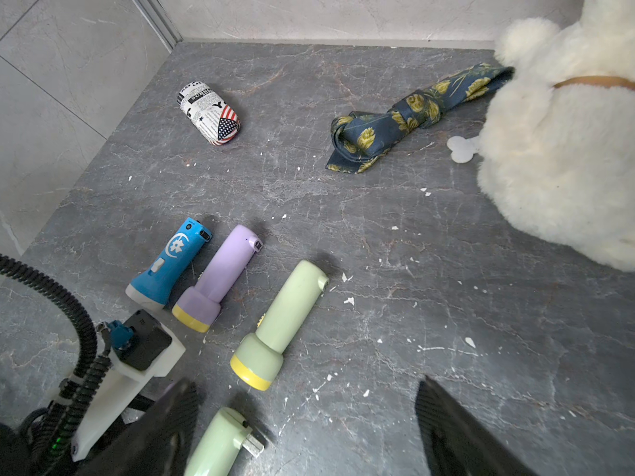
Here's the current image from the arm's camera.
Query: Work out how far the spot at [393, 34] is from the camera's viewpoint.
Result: 41.9 cm
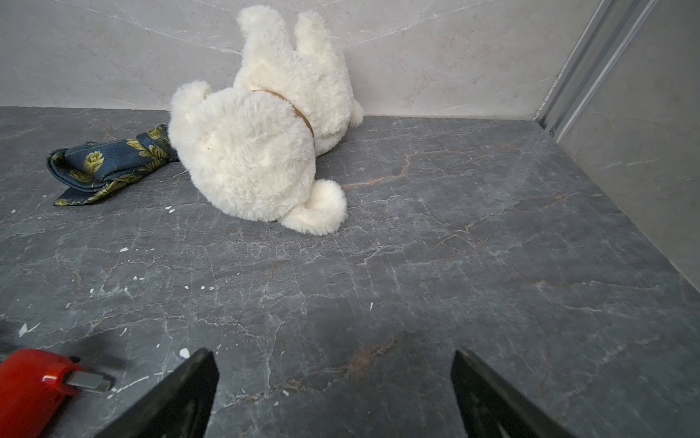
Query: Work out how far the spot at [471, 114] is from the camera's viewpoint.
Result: 40.8 cm
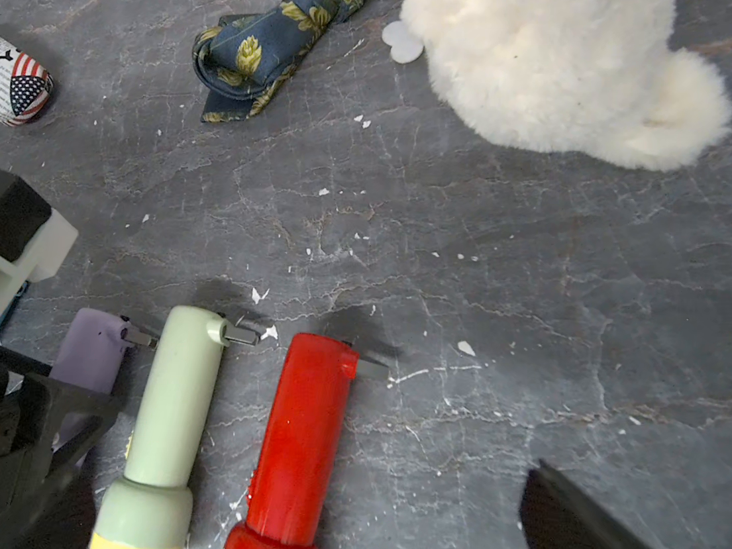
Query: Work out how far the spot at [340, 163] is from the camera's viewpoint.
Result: 28.4 cm
